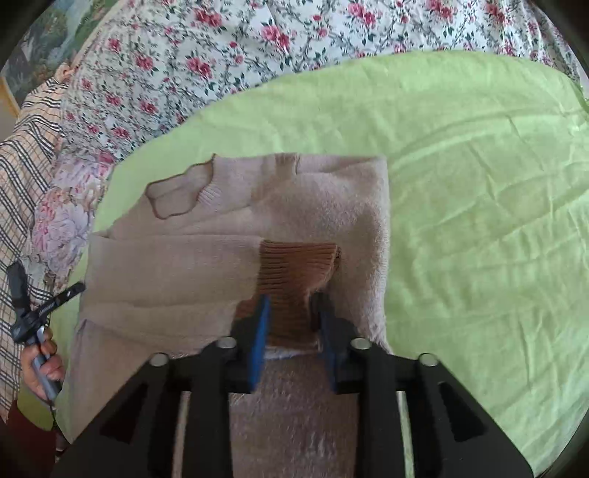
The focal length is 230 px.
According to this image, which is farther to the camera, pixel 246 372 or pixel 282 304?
pixel 282 304

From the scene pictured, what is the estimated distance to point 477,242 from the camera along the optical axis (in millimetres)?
120

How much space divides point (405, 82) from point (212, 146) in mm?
291

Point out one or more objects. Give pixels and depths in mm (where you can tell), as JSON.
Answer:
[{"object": "small beige knitted sweater", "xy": [206, 265]}, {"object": "floral quilt", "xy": [206, 66], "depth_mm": 286}, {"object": "light green sheet", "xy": [479, 221], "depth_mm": 126}]

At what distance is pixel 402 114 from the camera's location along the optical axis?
202mm

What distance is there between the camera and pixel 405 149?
7.34 inches

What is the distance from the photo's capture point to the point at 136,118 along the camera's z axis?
1.179 feet

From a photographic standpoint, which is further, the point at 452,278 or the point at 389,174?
the point at 389,174

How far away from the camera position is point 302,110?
264 millimetres

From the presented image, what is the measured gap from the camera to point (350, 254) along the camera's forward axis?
0.134 m

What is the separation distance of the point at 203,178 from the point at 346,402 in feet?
0.939

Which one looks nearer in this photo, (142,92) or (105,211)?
(142,92)

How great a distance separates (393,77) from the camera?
22.3 centimetres

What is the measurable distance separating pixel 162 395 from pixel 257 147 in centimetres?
28.0

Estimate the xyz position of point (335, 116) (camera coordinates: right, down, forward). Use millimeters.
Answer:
(52, -154, 240)

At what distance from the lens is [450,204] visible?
0.144 meters

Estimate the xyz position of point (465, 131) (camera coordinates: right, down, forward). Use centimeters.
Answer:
(17.9, -11.6, 16.2)

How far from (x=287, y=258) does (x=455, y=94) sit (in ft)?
0.957
